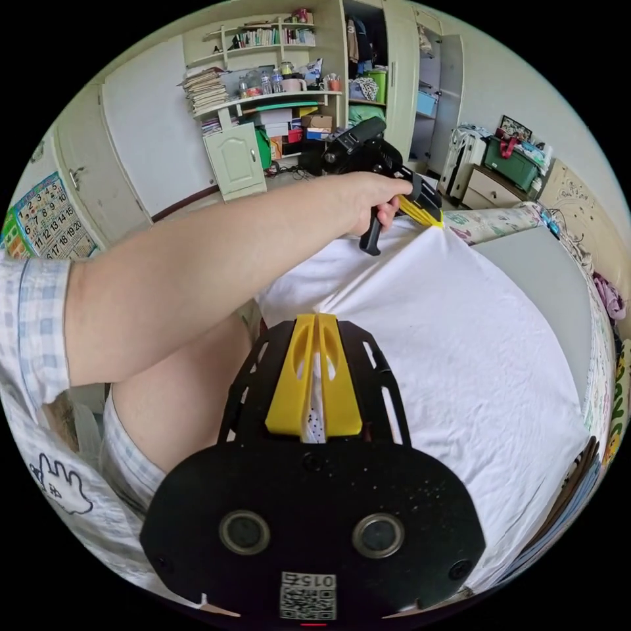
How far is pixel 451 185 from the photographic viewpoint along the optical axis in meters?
1.237

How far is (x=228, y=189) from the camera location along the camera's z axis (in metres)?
1.342

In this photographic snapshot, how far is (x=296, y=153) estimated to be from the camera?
1540 millimetres

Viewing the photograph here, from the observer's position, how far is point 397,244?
0.276 m

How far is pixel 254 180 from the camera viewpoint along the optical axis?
1.366m

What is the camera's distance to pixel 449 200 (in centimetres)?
138.7

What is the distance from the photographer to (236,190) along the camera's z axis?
4.545 feet
